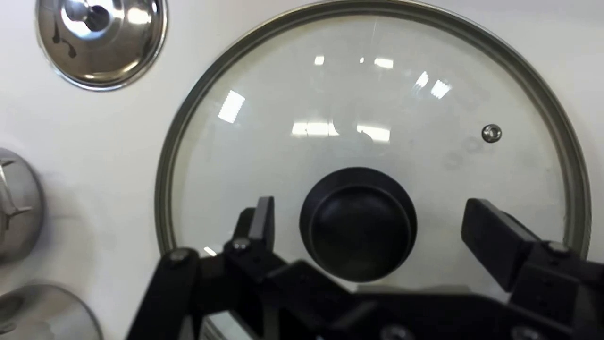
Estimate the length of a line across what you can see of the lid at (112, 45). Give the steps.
True size ≈ 8.5 cm
Edges: (40, 45), (161, 45)
Size in pixels = 161 − 40 = 121 px
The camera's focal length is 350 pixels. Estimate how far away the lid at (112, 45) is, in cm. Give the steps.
Distance from the camera = focal length × true size / size in pixels = 350 × 8.5 / 121 = 24.6 cm
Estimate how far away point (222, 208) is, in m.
0.227
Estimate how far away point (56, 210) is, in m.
0.244
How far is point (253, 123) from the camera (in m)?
0.220
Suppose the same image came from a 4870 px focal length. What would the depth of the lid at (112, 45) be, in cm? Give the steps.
Distance from the camera = focal length × true size / size in pixels = 4870 × 8.5 / 121 = 342.1 cm
